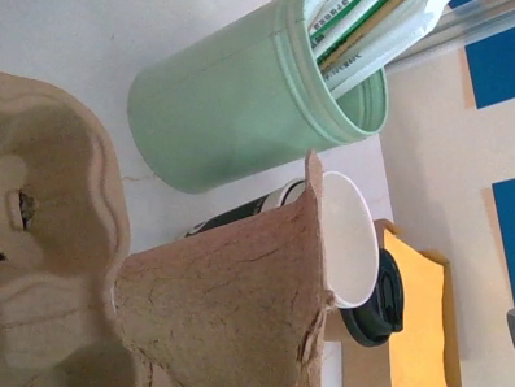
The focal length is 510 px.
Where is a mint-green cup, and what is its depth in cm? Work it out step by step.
Pixel: (262, 98)
Opposite edges: (218, 31), (288, 162)
Size in pixels = sqrt((288 - 218)**2 + (162 - 31)**2) = 149 px
Real size ~ 9.5 cm
Depth = focal length * real size / size in pixels = 510 * 9.5 / 149 = 32.5 cm
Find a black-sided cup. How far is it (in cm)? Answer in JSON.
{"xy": [347, 240], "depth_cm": 33.2}
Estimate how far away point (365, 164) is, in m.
0.69
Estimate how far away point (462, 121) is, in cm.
74.6
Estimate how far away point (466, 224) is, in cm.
74.0
